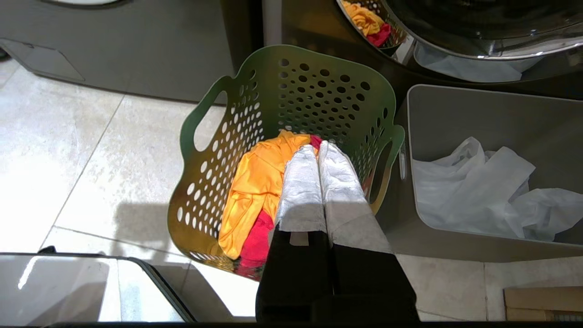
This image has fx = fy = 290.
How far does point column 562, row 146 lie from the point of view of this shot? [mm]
Approximately 555 mm.
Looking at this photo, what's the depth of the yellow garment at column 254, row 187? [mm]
Approximately 609 mm.
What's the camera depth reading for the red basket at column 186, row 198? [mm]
Not in this picture.
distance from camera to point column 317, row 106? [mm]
Approximately 602 mm.
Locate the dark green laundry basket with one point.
column 292, row 113
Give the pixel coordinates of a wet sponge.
Not in the image.
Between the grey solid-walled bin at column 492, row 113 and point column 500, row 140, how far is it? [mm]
Approximately 111 mm.
